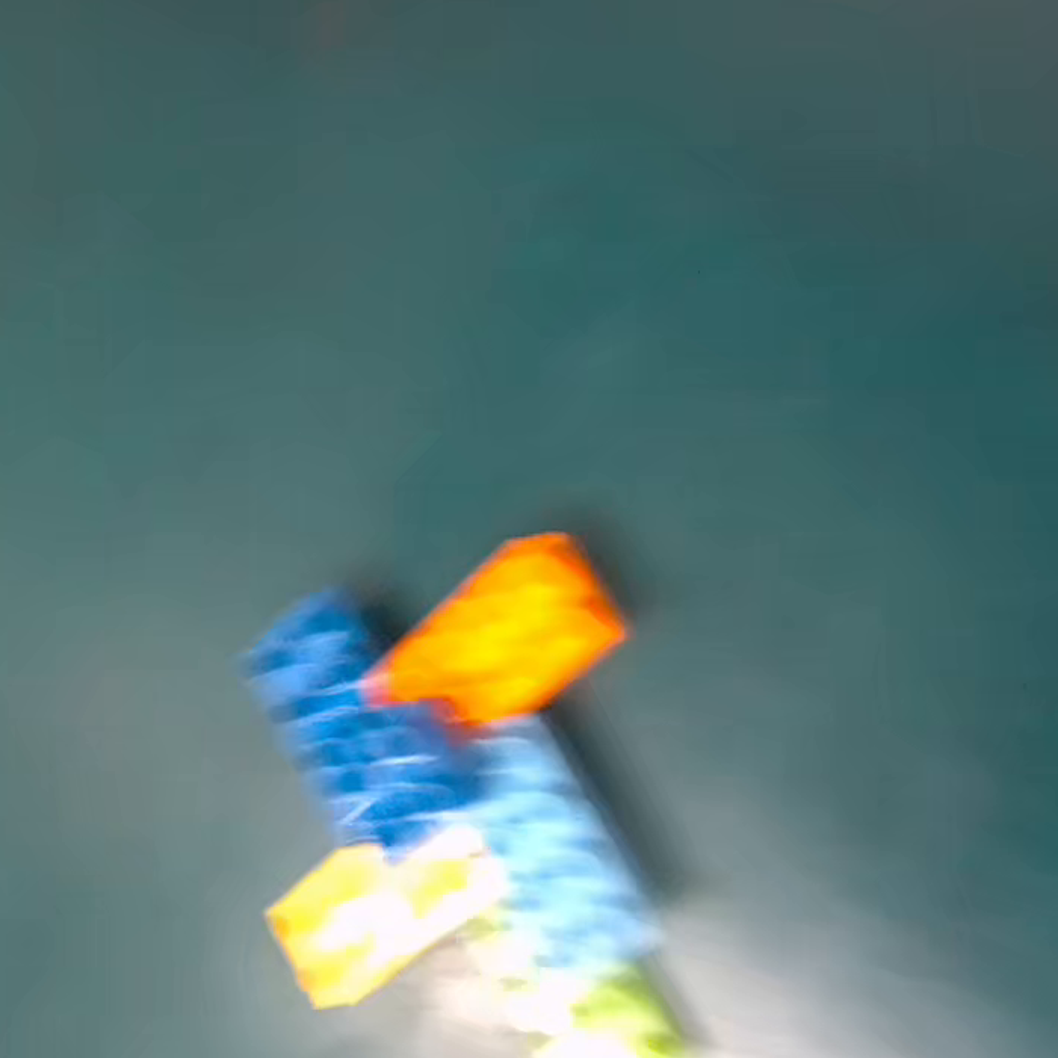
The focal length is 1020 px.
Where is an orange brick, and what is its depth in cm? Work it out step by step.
Location: (525, 623)
Edge pixels: (437, 700), (590, 569)
Apparent size = √((590 − 437)² + (700 − 569)²) = 201 px
True size ≈ 5.5 cm
Distance = focal length × true size / apparent size = 1020 × 5.5 / 201 = 27.9 cm
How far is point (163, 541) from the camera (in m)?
0.35
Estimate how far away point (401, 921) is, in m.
0.30
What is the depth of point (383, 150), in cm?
32.4
